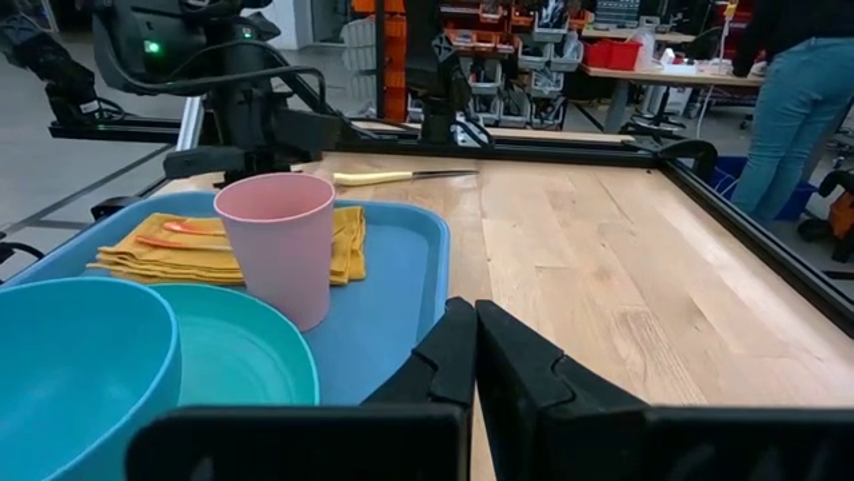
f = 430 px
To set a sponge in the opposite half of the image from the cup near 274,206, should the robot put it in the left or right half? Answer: right
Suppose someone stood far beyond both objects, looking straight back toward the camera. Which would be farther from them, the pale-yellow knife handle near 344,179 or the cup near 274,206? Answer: the cup
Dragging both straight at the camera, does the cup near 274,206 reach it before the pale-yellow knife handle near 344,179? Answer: yes
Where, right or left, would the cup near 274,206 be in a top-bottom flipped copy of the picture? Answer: left
